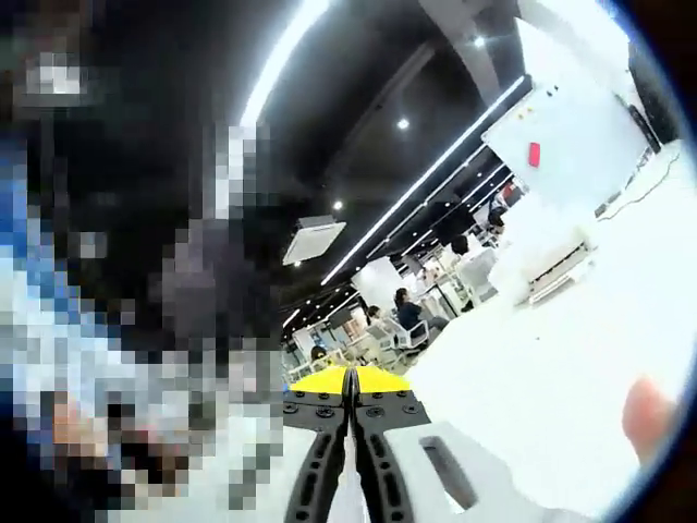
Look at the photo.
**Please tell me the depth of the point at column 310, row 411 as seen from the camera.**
About 7.3 cm

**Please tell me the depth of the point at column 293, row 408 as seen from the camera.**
About 7.3 cm

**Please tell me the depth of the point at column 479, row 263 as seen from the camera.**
About 213.3 cm

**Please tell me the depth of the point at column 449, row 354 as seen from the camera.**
About 68.0 cm

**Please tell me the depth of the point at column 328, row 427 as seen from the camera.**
About 6.4 cm

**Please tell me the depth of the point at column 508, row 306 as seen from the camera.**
About 72.9 cm

